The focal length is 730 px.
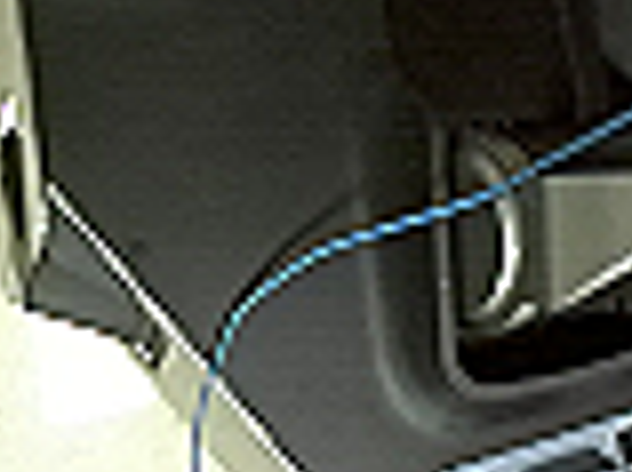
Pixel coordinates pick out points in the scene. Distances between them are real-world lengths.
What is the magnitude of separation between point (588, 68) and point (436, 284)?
0.25 m

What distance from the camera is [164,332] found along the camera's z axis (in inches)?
18.01

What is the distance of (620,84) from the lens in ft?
1.85

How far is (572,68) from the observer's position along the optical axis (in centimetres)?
57.3

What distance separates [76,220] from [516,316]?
25.6 centimetres

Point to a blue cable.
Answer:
[516,188]

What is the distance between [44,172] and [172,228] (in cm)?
7.4

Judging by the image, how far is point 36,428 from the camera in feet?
2.32

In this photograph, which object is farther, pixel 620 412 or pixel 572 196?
pixel 620 412

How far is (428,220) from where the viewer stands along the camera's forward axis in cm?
44.1

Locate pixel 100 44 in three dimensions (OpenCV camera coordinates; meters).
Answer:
(-0.122, -0.109, 0.419)

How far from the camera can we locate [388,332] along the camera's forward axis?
45.4 centimetres

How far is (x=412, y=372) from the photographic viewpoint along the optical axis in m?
0.46

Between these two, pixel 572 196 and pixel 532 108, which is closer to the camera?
pixel 572 196

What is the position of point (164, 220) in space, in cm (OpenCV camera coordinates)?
(-8.6, -0.9, 41.9)

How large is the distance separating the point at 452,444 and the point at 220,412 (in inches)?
6.08

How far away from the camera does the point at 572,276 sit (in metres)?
0.38
